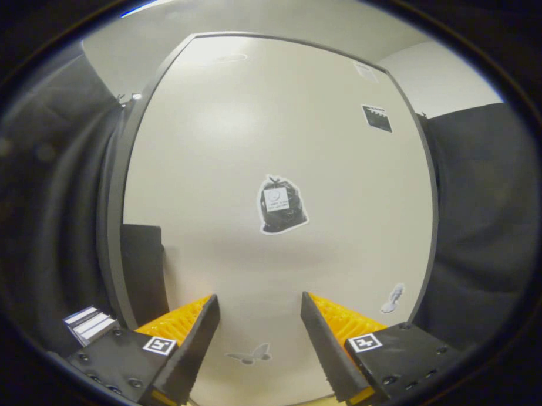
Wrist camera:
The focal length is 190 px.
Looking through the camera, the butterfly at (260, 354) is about 6.2 inches away.
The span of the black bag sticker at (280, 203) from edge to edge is 1.5 inches.
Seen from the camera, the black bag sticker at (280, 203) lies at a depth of 6.4 inches.
